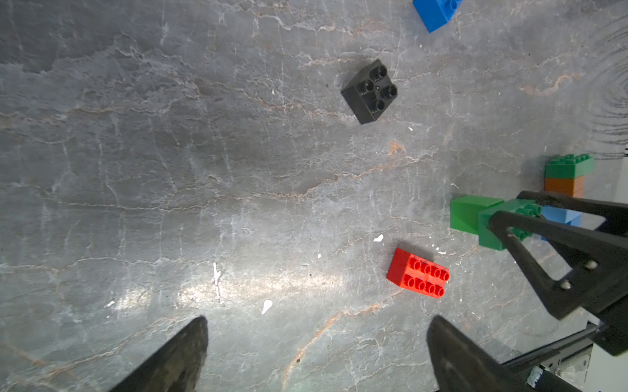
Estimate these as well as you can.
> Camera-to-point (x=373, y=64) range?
About 0.175 metres
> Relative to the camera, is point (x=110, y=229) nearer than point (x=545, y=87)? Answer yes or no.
Yes
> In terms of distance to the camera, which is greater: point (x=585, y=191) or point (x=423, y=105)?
Point (x=585, y=191)
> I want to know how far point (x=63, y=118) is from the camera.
About 0.120 metres
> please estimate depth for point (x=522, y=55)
About 0.286 metres
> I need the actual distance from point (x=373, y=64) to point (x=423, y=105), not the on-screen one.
About 0.081 metres
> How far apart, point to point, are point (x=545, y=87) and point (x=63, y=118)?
About 0.506 metres
